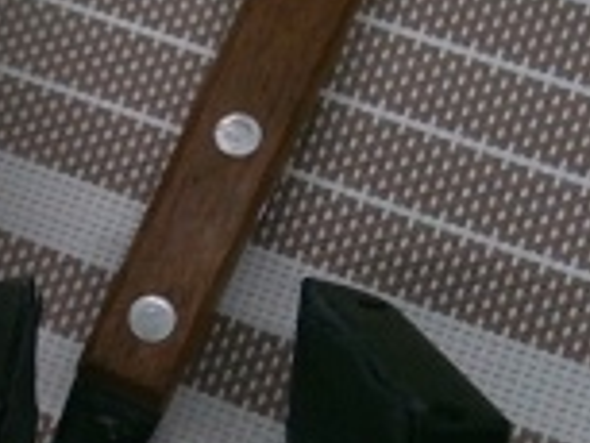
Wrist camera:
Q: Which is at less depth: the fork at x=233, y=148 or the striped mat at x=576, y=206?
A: The fork.
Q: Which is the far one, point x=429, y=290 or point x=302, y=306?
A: Point x=429, y=290.
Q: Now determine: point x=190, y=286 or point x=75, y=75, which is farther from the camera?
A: Point x=75, y=75.
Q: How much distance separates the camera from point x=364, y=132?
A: About 0.129 meters.
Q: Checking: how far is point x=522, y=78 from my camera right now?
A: About 0.134 meters.
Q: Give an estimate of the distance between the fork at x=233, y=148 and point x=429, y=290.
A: About 0.043 meters.
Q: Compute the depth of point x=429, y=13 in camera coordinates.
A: About 0.134 meters.
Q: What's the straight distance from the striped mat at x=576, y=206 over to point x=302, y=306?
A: About 0.053 meters.
